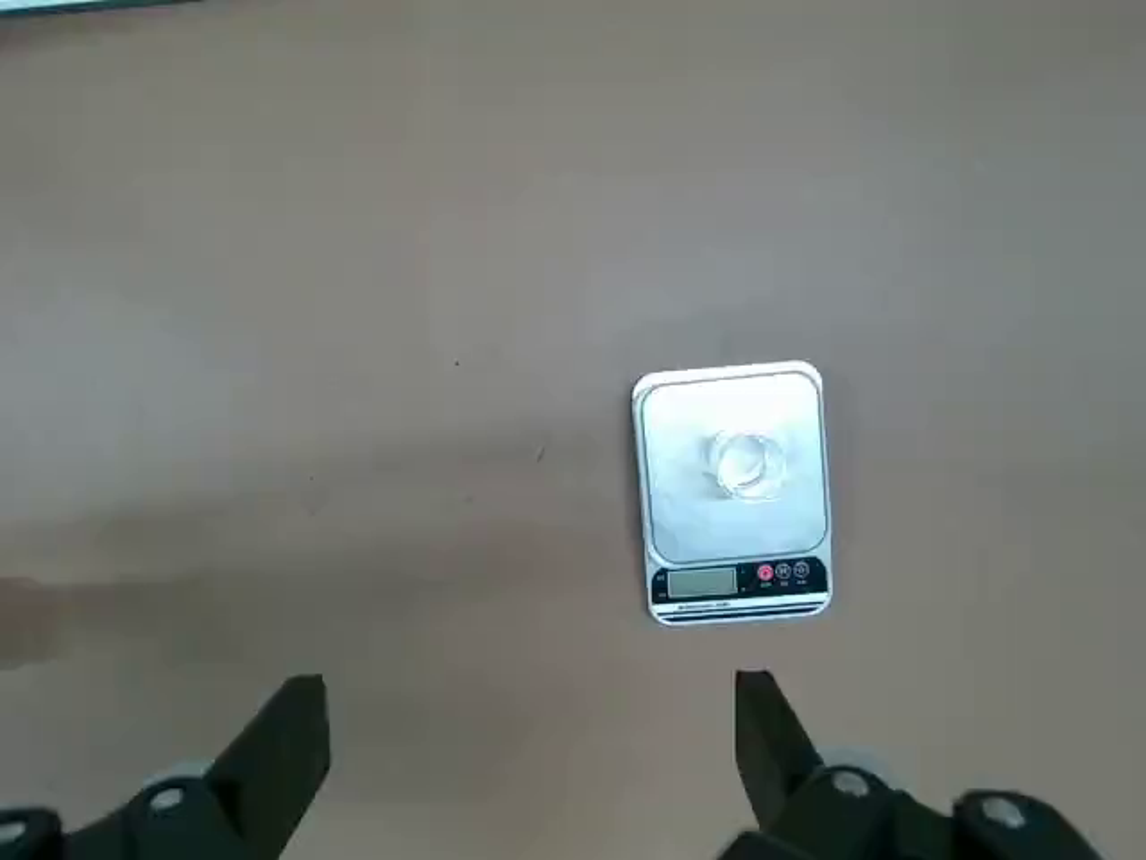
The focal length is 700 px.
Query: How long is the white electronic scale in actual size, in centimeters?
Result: 20.2 centimeters
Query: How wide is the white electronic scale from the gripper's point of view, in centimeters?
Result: 14.4 centimeters
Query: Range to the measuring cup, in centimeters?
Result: 52.7 centimeters
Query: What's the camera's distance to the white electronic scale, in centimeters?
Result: 53.2 centimeters
